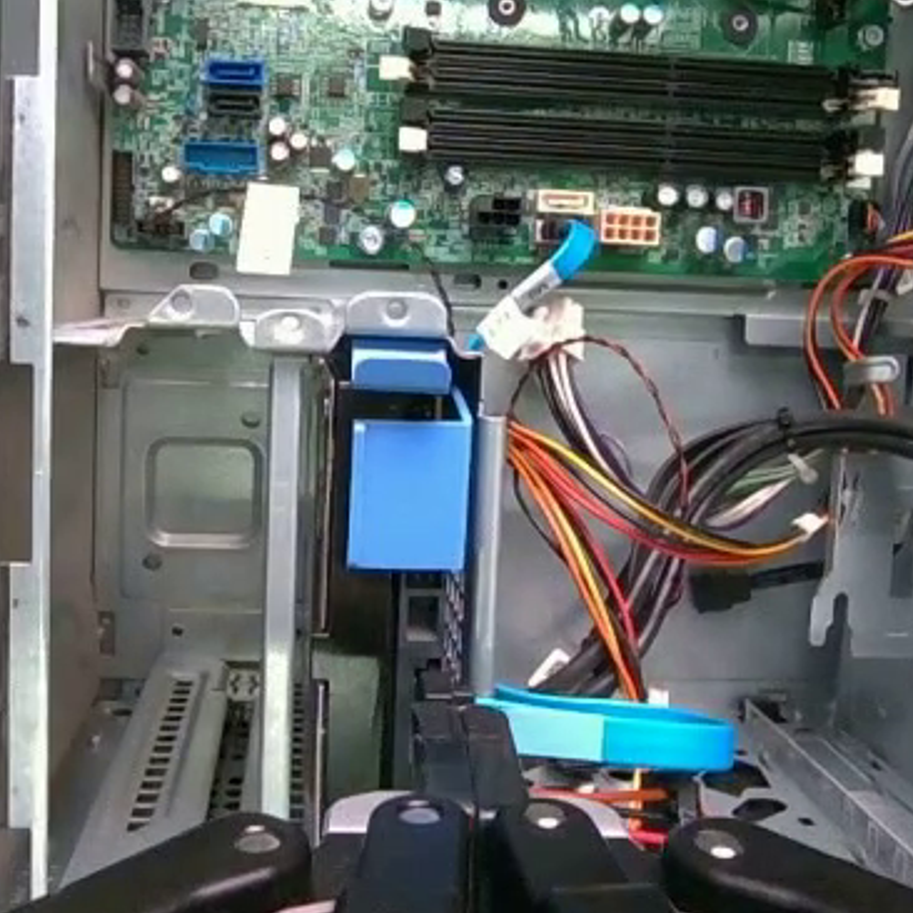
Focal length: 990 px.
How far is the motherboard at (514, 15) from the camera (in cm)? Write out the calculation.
Actual size ≈ 24.2 cm
Edges: (111, 10), (886, 21)
Size in pixels = √((886 - 111)² + (21 - 10)²) = 775 px
Depth = focal length × actual size / size in pixels = 990 × 24.2 / 775 = 30.9 cm
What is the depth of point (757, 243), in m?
0.315
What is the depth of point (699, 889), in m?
0.096
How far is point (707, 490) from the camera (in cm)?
28.3
